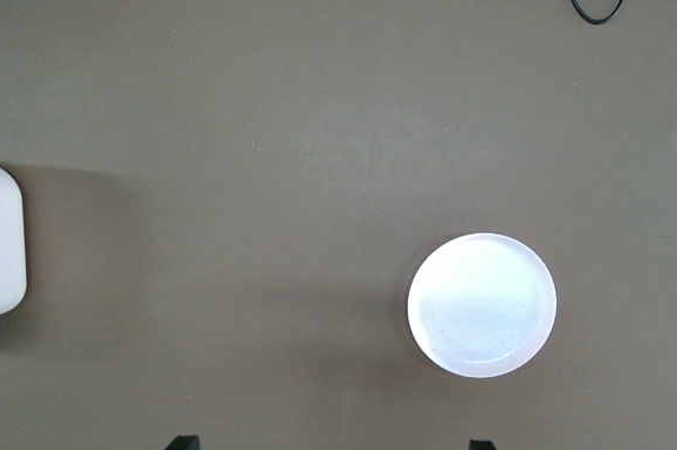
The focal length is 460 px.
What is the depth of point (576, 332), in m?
0.589
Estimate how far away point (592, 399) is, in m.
0.602
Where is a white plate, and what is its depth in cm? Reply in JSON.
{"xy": [481, 299], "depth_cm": 57.9}
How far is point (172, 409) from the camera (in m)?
0.632
